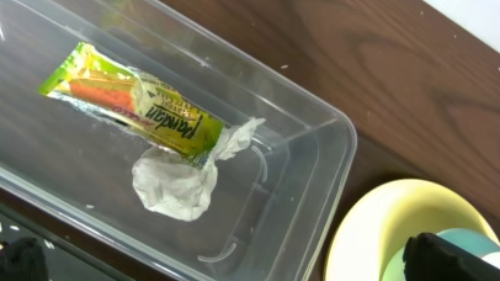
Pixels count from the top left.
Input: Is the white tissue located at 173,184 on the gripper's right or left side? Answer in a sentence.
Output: To bring the tool in line with the white tissue located at 173,184, nudge it left.
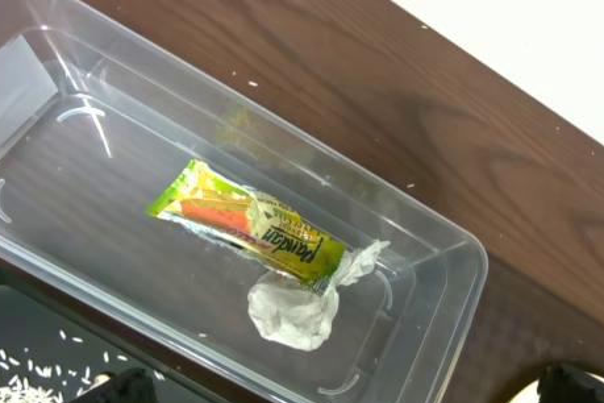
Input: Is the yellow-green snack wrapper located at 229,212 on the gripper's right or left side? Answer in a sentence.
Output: To bring the tool in line with the yellow-green snack wrapper located at 229,212, nudge it left.
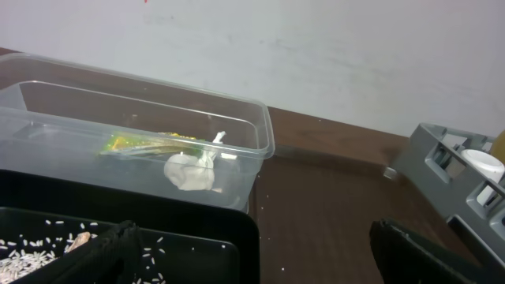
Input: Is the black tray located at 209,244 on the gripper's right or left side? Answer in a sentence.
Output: To bring the tool in line with the black tray located at 209,244, nudge it left.
